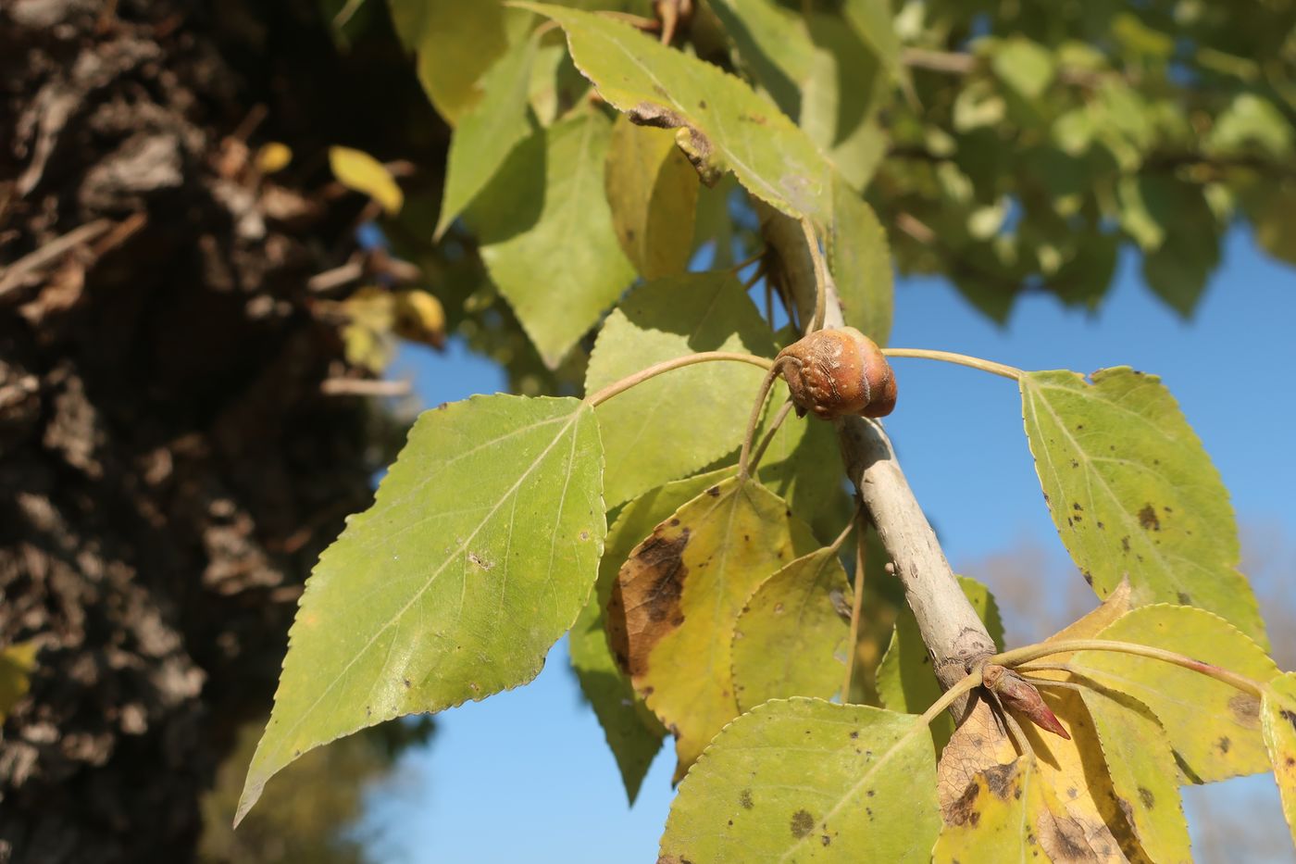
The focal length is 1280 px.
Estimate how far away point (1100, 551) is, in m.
0.17
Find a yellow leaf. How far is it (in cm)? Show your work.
Position in the image: (696, 605)
Edge pixels: (676, 776), (742, 481)
Size in pixels = √((742 − 676)² + (776 − 481)²) = 302 px
Physical size ≈ 4.3 cm
Depth = focal length × physical size ÷ size in pixels = 1280 × 4.3 ÷ 302 = 18.2 cm
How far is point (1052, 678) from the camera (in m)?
0.16
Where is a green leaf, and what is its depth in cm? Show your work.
Position in the image: (443, 575)
Edge pixels: (237, 816), (591, 411)
Size in pixels = √((591 − 237)² + (816 − 411)²) = 538 px
Physical size ≈ 6.8 cm
Depth = focal length × physical size ÷ size in pixels = 1280 × 6.8 ÷ 538 = 16.2 cm
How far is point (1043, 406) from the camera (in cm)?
17.9
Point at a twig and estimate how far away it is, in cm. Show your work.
Position in the image: (891, 497)
Edge pixels: (764, 206), (962, 715)
Size in pixels = √((962 − 764)² + (715 − 206)²) = 546 px
Physical size ≈ 7.0 cm
Depth = focal length × physical size ÷ size in pixels = 1280 × 7.0 ÷ 546 = 16.4 cm
